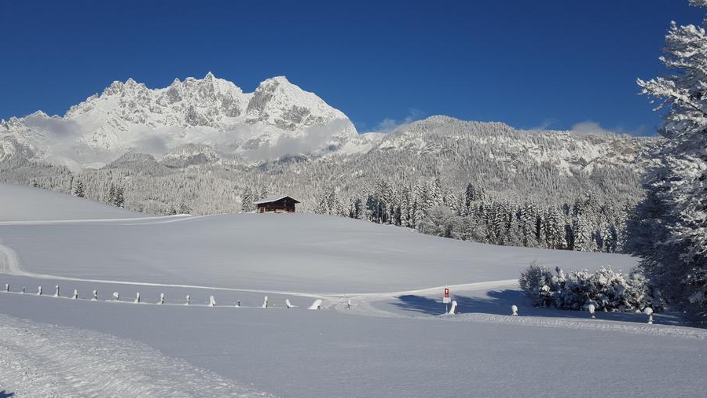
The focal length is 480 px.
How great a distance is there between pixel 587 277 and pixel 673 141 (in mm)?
21205

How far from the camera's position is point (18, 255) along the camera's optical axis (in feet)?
171

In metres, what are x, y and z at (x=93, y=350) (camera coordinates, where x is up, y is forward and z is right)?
(-2.87, 9.20, -4.93)

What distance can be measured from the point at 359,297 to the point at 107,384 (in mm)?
28948

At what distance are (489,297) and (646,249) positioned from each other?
20427 mm

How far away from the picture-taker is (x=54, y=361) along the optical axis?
8.89 meters

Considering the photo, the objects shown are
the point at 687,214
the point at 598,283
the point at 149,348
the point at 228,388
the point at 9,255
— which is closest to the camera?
the point at 228,388

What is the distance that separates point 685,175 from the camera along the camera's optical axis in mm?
11453

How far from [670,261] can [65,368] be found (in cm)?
1727

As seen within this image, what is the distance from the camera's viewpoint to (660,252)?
16.6 m

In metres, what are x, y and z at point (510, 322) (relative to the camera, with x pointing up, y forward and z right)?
(-3.80, 14.82, 4.82)

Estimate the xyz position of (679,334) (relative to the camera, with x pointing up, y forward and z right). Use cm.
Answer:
(-308, 1092, 741)

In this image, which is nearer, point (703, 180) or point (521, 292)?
point (703, 180)

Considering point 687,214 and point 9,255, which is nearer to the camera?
point 687,214

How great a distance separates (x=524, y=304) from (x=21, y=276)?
129 feet

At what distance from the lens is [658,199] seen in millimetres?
18221

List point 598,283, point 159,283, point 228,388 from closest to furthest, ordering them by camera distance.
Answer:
point 228,388, point 598,283, point 159,283

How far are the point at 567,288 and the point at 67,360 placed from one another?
102 feet

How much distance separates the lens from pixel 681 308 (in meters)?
16.3

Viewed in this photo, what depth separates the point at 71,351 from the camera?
9198 millimetres

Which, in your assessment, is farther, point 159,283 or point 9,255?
point 9,255

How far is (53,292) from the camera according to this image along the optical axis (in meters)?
29.0

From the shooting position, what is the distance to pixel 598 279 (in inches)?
1251
